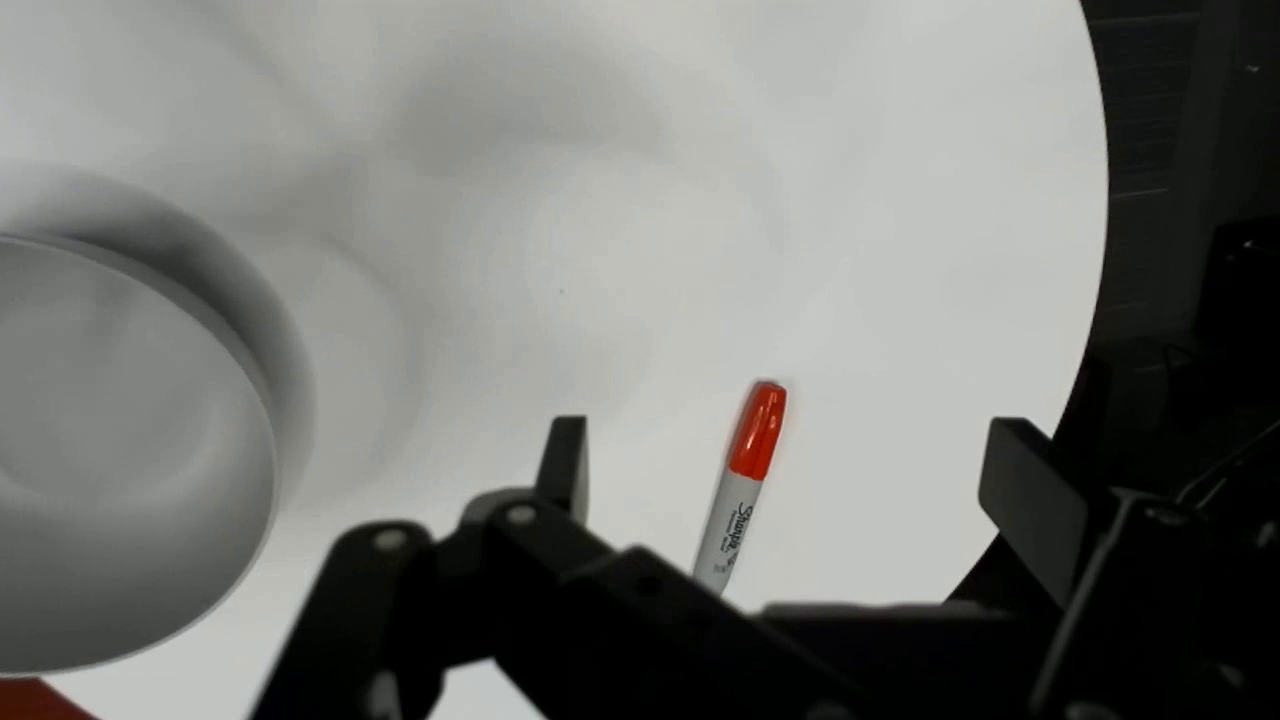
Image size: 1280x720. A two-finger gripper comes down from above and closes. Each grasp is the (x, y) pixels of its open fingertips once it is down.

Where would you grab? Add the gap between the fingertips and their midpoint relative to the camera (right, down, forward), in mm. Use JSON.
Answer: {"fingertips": [[700, 476], [768, 483]], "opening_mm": 41, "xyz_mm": [50, 65, 407]}

